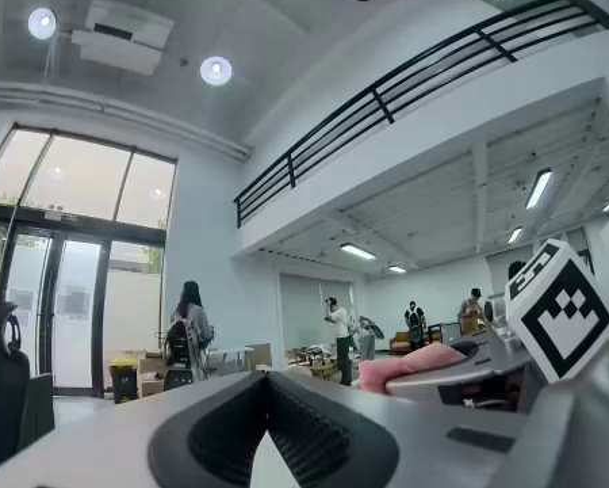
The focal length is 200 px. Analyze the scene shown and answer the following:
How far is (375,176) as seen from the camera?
84.68 inches

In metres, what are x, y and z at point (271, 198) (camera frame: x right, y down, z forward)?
(-0.570, -0.814, 3.603)

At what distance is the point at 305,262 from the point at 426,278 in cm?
423.2

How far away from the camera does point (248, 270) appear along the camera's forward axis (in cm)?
398.3

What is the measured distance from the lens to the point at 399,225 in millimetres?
3771

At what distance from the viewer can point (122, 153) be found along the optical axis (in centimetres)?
296.3

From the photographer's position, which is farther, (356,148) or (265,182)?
(265,182)

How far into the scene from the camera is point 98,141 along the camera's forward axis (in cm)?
258.9

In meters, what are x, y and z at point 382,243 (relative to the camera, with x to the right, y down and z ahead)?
(1.719, -0.037, 4.541)

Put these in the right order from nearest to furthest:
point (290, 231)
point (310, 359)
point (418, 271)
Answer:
point (290, 231) → point (310, 359) → point (418, 271)

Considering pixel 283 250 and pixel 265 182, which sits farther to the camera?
pixel 283 250

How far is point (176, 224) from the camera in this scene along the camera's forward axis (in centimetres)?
318.3

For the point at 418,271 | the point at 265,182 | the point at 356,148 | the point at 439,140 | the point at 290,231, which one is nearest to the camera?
the point at 439,140

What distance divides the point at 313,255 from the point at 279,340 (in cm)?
216.6

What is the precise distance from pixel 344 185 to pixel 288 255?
2.786 metres

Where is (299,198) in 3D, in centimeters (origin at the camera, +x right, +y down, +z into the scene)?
(-5.6, -61.6, 279.4)

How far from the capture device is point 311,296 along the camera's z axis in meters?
5.283

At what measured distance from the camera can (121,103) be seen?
2471 millimetres

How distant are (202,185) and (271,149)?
5.136 ft

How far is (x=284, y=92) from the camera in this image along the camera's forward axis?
3.652 meters

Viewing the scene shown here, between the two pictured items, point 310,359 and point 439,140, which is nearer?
point 439,140

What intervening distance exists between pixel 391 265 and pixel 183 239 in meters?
5.814

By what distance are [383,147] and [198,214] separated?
320.6cm
